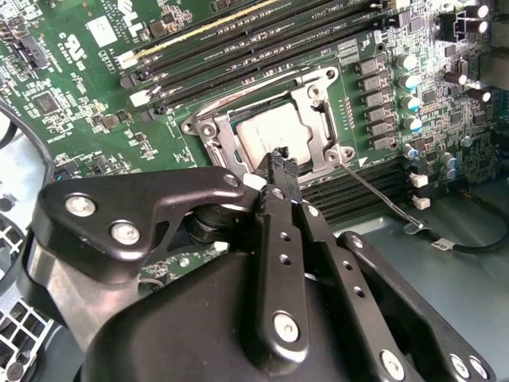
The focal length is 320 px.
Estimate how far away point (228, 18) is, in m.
0.172
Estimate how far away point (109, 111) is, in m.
0.195
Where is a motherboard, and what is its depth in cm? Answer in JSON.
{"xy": [130, 87], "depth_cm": 17.1}
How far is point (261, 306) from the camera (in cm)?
6.7
